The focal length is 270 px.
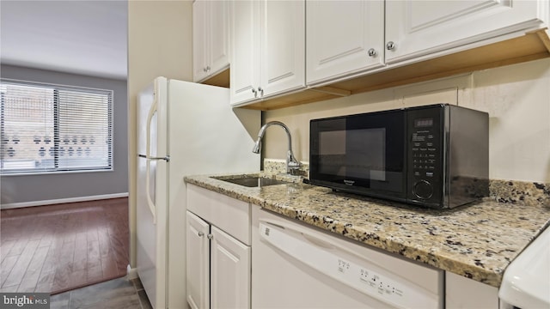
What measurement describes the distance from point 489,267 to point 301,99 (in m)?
1.35

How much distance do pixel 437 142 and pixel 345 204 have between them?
1.17 ft

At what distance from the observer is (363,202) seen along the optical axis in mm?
1010

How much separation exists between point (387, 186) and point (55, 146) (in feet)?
19.8

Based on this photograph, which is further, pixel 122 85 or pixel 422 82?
pixel 122 85

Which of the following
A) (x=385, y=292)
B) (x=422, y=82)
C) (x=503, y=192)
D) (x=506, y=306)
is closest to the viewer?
(x=506, y=306)

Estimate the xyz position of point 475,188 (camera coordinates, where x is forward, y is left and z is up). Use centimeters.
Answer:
(93, -69, -12)

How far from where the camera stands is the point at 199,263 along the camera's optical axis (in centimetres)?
155

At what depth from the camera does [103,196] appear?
5.49 m

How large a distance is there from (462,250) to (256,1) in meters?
1.60

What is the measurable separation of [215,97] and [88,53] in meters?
3.46

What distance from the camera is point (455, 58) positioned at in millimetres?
956

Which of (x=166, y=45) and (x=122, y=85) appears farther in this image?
(x=122, y=85)

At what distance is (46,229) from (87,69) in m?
2.81

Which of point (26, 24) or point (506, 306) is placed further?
point (26, 24)

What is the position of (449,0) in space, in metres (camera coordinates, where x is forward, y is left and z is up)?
(0.83, -0.53, 0.47)

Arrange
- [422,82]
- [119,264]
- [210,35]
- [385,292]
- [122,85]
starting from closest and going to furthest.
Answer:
[385,292] → [422,82] → [210,35] → [119,264] → [122,85]

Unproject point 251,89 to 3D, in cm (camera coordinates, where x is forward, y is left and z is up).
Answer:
(165, 14, 39)

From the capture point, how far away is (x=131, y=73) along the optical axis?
2.24 meters

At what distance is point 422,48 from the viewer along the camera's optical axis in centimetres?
91

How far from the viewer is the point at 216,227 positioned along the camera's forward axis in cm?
141

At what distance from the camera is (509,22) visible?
2.40ft

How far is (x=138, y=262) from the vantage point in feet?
7.32
